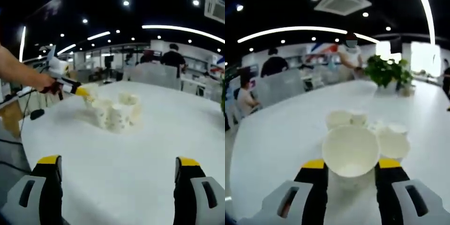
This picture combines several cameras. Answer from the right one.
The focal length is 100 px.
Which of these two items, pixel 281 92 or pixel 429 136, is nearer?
pixel 429 136

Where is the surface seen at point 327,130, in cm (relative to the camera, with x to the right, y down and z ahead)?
(-3.8, 6.5, 37.5)

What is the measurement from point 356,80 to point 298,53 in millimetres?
4286

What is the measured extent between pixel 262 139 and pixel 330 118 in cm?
32.9

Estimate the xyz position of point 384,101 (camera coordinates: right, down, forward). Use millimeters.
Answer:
(278, -65, 570)

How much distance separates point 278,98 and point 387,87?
924 millimetres

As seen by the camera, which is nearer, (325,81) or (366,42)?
(325,81)

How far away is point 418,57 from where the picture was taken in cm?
328.2

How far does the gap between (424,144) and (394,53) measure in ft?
7.078

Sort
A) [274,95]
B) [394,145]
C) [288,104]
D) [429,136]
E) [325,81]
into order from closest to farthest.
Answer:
1. [394,145]
2. [429,136]
3. [288,104]
4. [274,95]
5. [325,81]

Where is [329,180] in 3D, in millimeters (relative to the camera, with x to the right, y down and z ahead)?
(-21, 152, 194)

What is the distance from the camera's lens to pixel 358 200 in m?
0.143

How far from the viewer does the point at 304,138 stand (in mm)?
342

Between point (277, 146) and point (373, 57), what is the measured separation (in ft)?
2.750

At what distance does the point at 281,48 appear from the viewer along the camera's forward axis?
11.544 feet

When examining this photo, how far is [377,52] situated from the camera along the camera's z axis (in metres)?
4.909

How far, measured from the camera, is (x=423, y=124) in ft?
1.053

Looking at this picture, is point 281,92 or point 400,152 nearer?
point 400,152

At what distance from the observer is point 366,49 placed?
5.242 metres

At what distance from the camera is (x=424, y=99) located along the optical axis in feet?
1.852

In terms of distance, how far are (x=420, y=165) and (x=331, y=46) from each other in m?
6.285

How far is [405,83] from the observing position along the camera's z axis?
0.629 metres

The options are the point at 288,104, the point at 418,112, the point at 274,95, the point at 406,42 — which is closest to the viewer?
the point at 418,112
